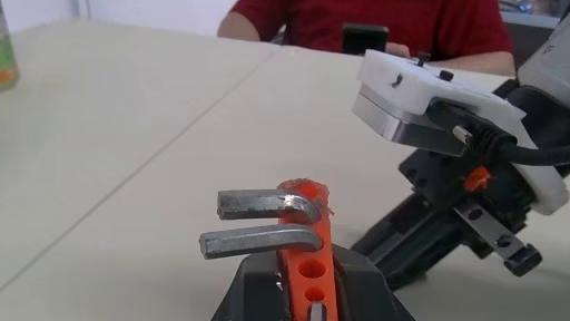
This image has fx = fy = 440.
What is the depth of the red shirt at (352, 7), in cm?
89.7
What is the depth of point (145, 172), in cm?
33.6
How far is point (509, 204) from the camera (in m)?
0.193
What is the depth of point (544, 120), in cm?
19.0
